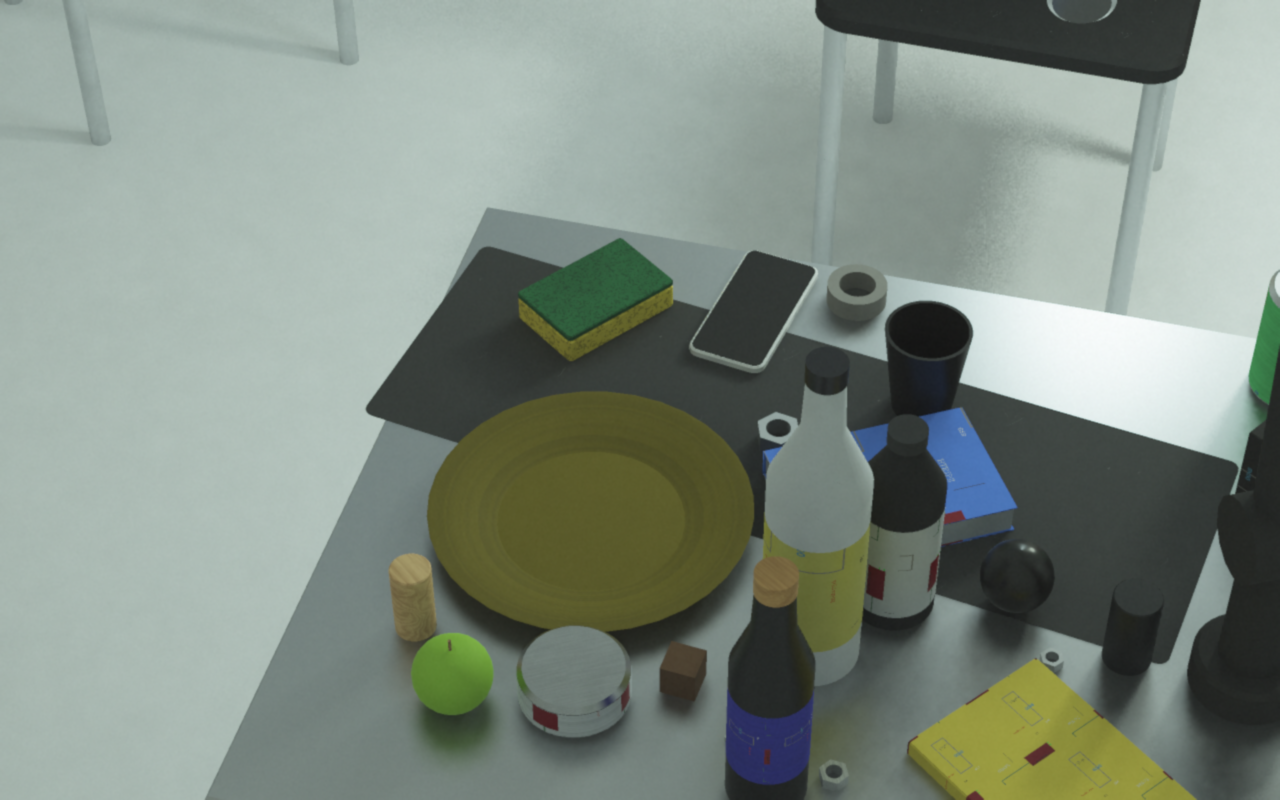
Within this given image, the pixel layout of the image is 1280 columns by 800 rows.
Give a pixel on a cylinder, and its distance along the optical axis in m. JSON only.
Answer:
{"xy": [412, 597], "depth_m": 1.867}

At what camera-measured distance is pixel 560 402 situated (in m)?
2.061

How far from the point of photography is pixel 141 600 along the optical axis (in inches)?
114.24

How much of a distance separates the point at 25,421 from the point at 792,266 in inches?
50.91

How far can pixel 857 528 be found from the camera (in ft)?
5.784

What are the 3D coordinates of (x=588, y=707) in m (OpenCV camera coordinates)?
(-0.037, 0.223, 1.816)

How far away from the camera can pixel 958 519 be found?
1954 millimetres

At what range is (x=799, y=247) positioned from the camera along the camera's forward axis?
3333 mm

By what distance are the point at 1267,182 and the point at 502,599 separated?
1848 millimetres

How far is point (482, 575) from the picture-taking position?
1.933 m

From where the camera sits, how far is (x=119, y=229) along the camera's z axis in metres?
3.368

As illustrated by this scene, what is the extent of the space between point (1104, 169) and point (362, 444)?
1.113m

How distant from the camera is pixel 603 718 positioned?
1827 mm

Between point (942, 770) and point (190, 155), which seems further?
point (190, 155)

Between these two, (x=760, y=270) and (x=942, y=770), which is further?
(x=760, y=270)

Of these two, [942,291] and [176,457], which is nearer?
[942,291]

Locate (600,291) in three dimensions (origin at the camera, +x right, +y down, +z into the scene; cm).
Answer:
(-3.4, -9.3, 213.9)

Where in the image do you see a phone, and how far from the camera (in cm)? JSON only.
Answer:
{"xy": [753, 311], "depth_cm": 215.2}

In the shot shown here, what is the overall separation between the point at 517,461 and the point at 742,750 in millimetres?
386
